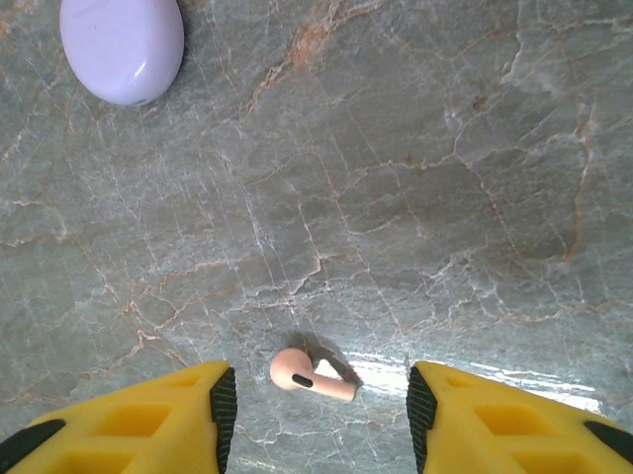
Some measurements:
Measured left/right from the fingertips, the closed lilac case at (123, 47) sits 2.7 inches left.
The gripper's vertical error to the closed lilac case at (123, 47), expressed in its own frame, is 2.9 inches up.
The straight-line distance between the gripper tips and the loose bud at (310, 375) is 2.0 inches.
